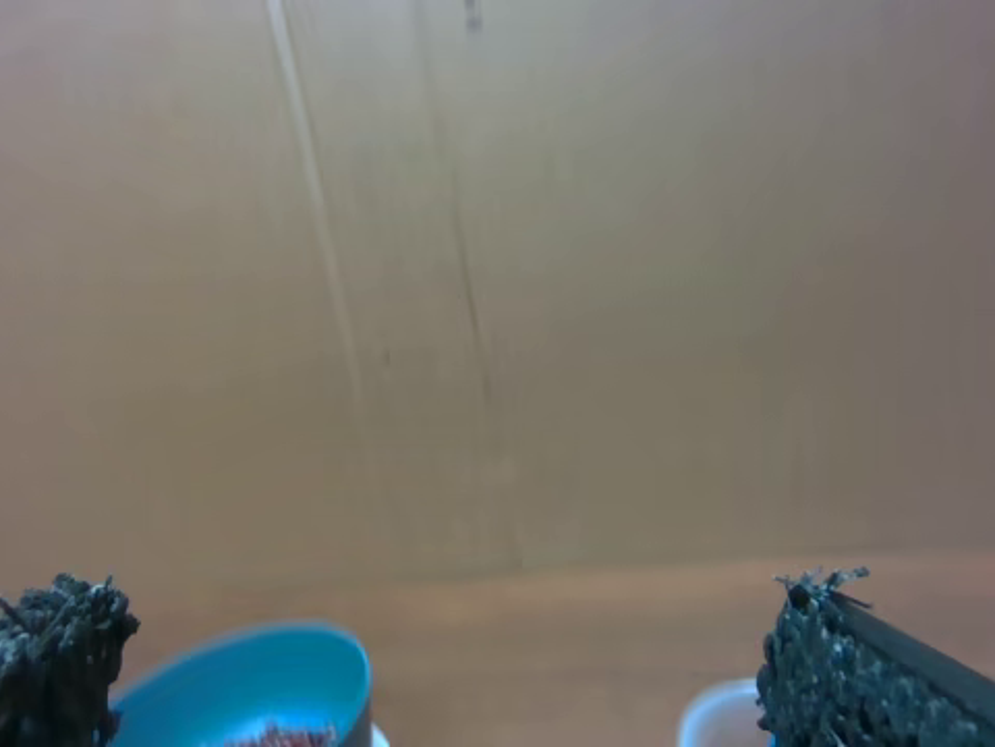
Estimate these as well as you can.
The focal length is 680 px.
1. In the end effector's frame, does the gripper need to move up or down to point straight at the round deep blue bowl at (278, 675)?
down
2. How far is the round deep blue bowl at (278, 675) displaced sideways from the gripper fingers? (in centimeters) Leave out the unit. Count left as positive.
11.2
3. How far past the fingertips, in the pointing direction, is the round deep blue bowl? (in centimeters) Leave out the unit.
24.0
